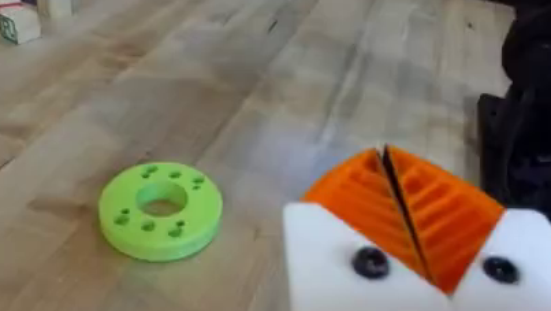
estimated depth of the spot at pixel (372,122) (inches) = 21
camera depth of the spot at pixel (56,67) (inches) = 21
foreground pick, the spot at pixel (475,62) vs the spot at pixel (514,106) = spot at pixel (514,106)
